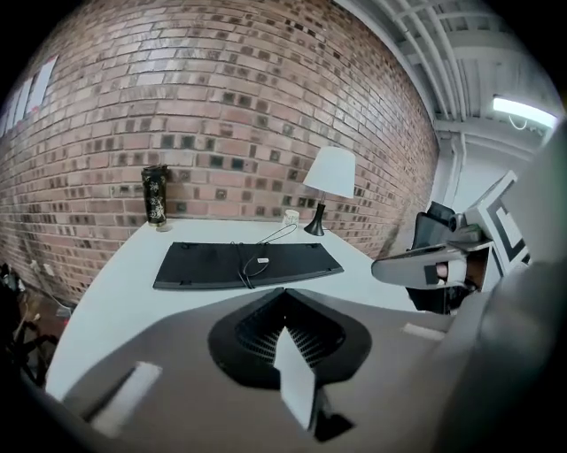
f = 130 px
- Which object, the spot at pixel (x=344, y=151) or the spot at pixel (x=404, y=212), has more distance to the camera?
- Given the spot at pixel (x=344, y=151) and the spot at pixel (x=404, y=212), the farther one from the lens is the spot at pixel (x=404, y=212).
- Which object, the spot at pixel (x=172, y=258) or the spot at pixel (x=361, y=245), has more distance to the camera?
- Given the spot at pixel (x=172, y=258) and the spot at pixel (x=361, y=245), the farther one from the lens is the spot at pixel (x=361, y=245).
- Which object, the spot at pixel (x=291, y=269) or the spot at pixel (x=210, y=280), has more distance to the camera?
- Given the spot at pixel (x=291, y=269) and the spot at pixel (x=210, y=280), the farther one from the lens is the spot at pixel (x=291, y=269).
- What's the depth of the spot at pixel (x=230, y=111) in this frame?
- The estimated depth of the spot at pixel (x=230, y=111) from the camera is 382 millimetres.
